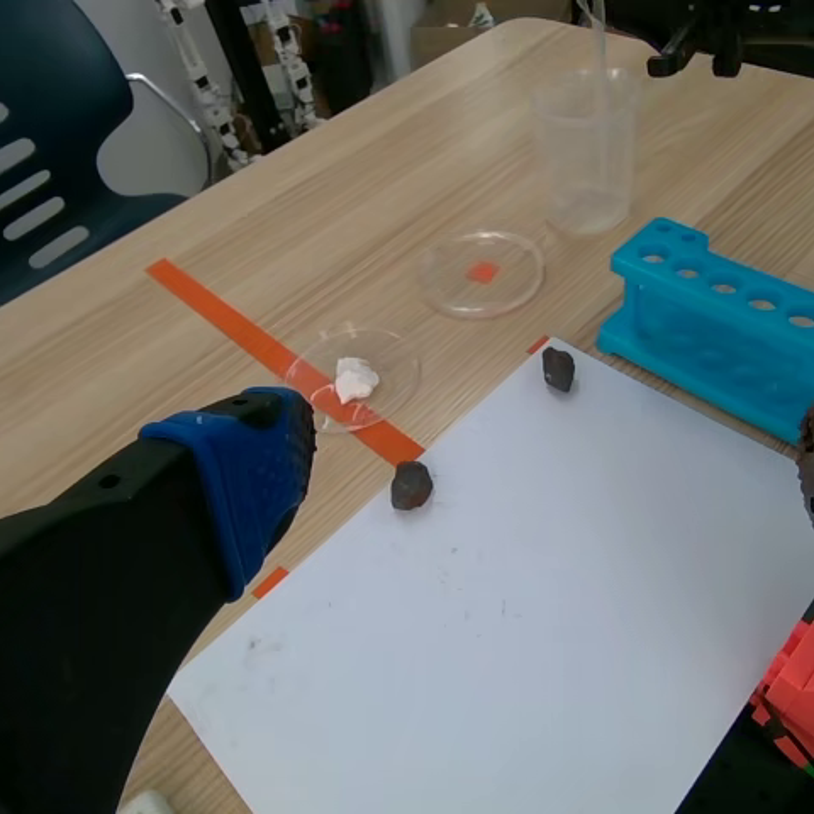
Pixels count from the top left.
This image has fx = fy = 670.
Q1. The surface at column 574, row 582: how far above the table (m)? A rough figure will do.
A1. 0.00

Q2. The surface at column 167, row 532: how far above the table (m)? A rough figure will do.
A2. 0.24

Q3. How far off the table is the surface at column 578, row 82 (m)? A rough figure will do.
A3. 0.09

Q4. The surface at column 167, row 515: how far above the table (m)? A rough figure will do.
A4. 0.25

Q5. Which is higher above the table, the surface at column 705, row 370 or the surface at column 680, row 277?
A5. surface at column 680, row 277

